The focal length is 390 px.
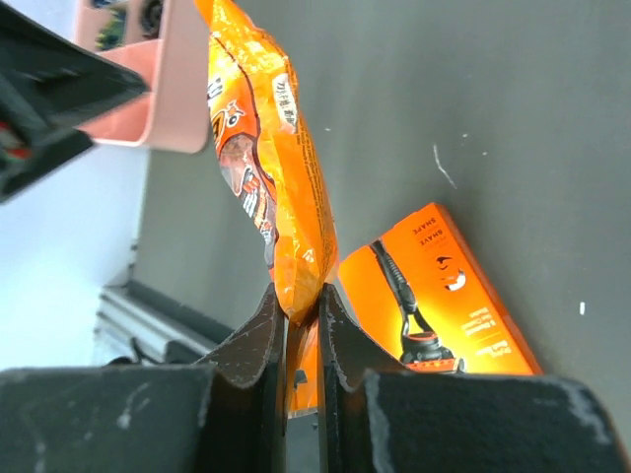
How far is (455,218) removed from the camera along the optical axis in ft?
0.960

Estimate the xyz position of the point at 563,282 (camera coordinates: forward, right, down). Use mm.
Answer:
(249, 162, 28)

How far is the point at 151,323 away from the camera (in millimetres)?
530

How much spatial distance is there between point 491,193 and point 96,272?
602 mm

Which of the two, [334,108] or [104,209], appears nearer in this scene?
[334,108]

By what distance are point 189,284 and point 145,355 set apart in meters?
0.134

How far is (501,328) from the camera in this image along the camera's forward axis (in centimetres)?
24.9

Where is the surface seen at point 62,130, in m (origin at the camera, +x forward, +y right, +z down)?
(0.190, -0.126, -0.054)

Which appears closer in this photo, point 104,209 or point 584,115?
point 584,115

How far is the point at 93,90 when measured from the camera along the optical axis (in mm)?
212

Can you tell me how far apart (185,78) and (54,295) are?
399mm

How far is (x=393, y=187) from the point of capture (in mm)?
325

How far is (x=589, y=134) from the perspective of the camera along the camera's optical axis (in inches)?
9.60

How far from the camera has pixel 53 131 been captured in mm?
183

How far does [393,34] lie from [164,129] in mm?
255

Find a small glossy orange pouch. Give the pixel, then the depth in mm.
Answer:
(264, 168), 128 mm

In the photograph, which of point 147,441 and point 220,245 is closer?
point 147,441

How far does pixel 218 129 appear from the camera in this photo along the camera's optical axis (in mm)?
147
